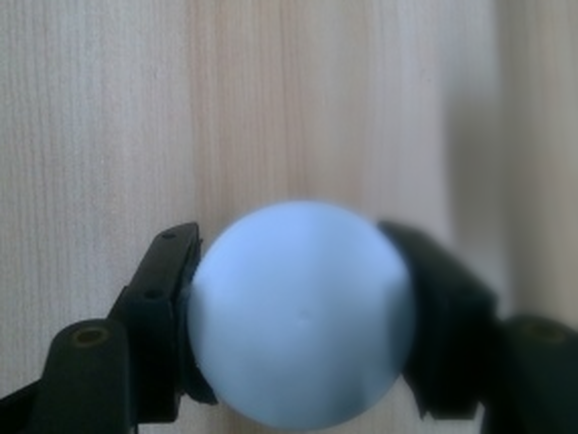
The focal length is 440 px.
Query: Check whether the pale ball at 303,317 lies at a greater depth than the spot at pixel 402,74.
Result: No
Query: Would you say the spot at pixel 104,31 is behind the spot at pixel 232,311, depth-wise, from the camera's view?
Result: Yes
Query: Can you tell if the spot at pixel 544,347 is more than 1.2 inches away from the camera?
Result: Yes
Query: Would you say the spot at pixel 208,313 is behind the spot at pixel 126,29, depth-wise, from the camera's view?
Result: No
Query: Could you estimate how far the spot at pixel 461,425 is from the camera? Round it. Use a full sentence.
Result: The camera is separated from the spot at pixel 461,425 by 5 inches.
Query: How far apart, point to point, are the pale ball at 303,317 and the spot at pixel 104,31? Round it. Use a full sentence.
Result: The direct distance between the pale ball at 303,317 and the spot at pixel 104,31 works out to 4 inches.
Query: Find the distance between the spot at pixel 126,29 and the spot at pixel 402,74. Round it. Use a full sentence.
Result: From the spot at pixel 126,29 to the spot at pixel 402,74 it is 3 inches.
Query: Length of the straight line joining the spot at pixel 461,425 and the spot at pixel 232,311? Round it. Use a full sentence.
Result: The straight-line distance between the spot at pixel 461,425 and the spot at pixel 232,311 is 4 inches.
